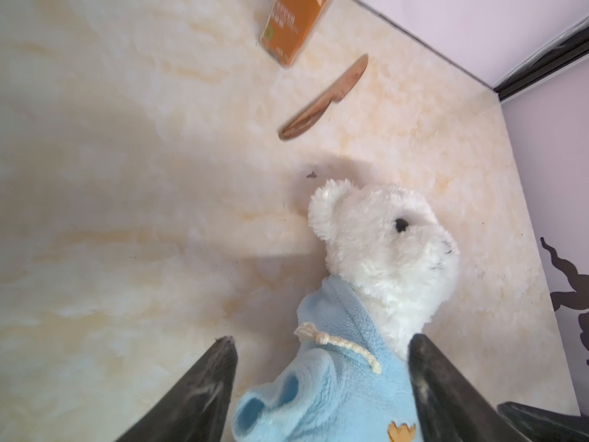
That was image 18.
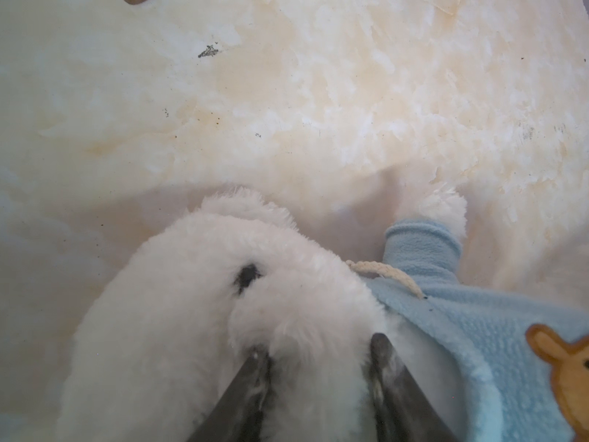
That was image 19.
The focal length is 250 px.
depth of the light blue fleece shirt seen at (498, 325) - 8.9 centimetres.
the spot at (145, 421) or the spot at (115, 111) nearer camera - The spot at (145, 421).
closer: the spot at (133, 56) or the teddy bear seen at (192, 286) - The teddy bear seen at (192, 286).
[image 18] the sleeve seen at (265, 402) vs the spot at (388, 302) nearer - The sleeve seen at (265, 402).
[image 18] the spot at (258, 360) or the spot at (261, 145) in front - The spot at (258, 360).
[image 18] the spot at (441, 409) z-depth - 7.1 centimetres.
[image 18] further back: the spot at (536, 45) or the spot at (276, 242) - The spot at (536, 45).
